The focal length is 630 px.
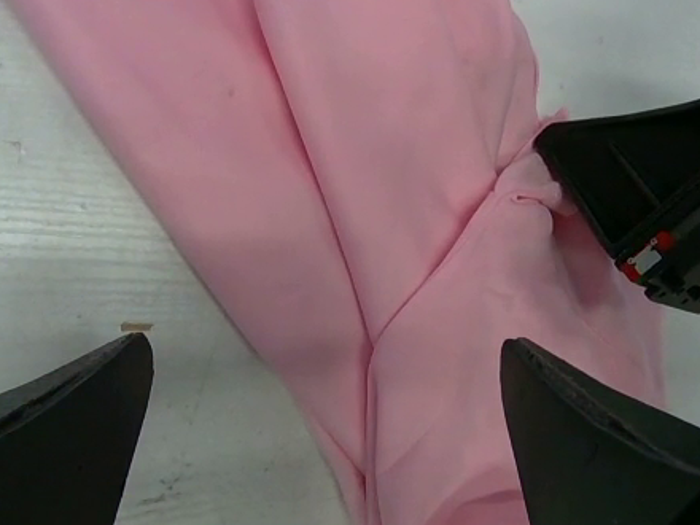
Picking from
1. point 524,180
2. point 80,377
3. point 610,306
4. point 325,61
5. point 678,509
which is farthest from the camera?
point 610,306

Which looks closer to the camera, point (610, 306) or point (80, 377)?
point (80, 377)

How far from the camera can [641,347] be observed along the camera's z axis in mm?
312

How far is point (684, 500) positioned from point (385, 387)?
169 millimetres

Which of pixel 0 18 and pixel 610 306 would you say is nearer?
pixel 0 18

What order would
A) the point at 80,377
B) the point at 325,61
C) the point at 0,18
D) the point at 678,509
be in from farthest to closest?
the point at 325,61
the point at 0,18
the point at 80,377
the point at 678,509

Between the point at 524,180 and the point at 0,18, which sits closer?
the point at 0,18

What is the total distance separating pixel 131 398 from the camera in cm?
13.5

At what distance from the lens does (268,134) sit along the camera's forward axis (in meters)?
0.232

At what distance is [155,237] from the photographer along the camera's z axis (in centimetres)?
21.4

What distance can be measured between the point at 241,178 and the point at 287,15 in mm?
60

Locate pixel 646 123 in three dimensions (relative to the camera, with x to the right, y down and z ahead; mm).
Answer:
(114, -54, 241)

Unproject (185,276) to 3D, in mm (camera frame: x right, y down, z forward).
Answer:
(-57, 5, 218)

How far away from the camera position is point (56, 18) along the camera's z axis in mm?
203

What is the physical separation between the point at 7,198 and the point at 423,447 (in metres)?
0.166

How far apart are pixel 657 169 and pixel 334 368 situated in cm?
14.4

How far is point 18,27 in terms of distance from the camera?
0.198m

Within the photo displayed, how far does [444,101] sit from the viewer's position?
25.1 centimetres

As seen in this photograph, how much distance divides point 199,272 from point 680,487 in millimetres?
178

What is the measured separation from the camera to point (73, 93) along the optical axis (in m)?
0.204

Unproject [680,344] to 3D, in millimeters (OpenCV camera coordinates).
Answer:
(179, 44, 337)

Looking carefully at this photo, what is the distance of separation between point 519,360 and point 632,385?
200mm

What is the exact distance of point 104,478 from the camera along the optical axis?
0.394 ft
